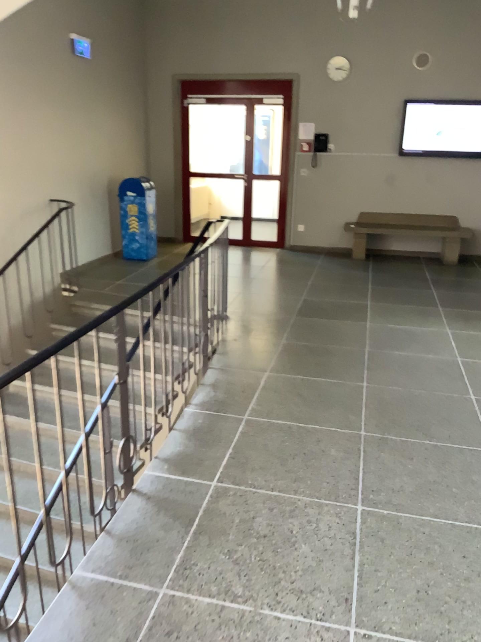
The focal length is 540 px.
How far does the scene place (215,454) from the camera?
2846 mm

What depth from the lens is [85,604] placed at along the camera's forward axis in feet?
6.28

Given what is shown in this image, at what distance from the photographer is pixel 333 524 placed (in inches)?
91.4

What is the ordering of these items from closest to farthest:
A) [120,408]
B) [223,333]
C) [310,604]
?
[310,604] < [120,408] < [223,333]

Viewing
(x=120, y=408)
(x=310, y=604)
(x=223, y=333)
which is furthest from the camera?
(x=223, y=333)

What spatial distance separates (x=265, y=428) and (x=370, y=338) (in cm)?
180

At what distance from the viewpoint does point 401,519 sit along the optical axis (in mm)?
2354

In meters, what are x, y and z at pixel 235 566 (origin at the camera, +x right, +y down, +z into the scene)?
(-0.02, 0.98, 2.08)

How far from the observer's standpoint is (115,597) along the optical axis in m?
1.95

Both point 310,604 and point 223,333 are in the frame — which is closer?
point 310,604

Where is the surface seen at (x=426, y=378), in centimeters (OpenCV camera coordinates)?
(132, 46, 379)

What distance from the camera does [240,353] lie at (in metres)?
4.21

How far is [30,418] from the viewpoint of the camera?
9.20 ft

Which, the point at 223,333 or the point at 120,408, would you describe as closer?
the point at 120,408

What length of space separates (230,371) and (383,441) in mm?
1278

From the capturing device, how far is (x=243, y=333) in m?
4.66

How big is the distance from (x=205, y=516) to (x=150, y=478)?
40 centimetres

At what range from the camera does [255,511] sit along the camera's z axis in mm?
2398

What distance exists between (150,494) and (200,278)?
6.19 ft

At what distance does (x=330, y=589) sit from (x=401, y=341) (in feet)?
9.30

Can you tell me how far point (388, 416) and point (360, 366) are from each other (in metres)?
0.76

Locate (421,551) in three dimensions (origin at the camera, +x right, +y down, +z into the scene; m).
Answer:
(0.73, 0.96, 2.17)
